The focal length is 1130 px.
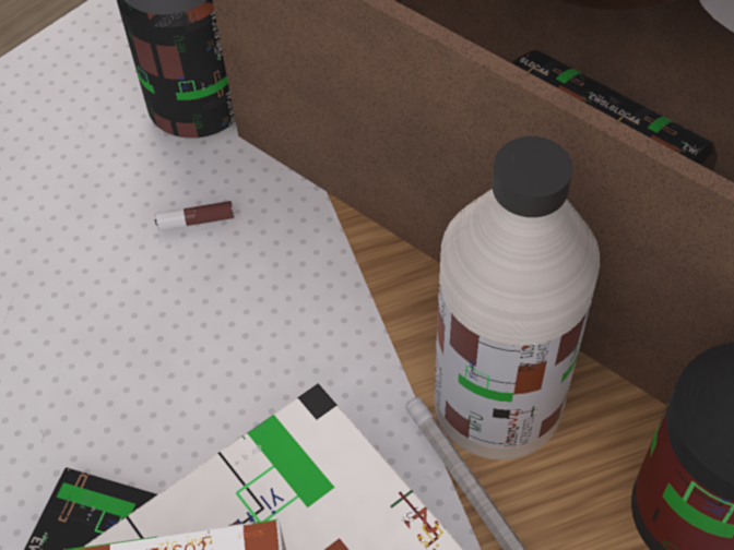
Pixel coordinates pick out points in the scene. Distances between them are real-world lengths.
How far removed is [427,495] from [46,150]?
0.32 metres

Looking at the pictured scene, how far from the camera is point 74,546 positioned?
539 mm

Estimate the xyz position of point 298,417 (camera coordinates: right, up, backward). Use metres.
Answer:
(-0.030, -0.063, -0.496)

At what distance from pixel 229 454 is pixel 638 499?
0.653 ft

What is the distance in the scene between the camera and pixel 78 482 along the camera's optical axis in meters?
0.56

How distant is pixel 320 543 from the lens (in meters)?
0.46

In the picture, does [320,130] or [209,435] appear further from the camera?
[320,130]

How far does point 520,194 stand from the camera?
0.42 meters

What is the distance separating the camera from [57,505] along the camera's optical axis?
21.67 inches

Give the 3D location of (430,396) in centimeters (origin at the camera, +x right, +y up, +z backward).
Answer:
(3.4, -6.4, -59.4)

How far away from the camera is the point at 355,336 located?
61.7cm

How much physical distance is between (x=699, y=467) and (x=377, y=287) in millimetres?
229

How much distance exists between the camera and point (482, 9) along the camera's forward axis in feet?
2.46

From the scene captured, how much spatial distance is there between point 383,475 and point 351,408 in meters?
0.12

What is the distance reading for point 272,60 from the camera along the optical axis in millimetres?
608

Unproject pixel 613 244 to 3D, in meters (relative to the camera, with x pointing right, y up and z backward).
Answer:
(0.114, 0.014, -0.521)

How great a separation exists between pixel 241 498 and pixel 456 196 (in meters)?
0.20

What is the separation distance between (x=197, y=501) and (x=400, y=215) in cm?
22.3

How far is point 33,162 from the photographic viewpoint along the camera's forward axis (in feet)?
2.27
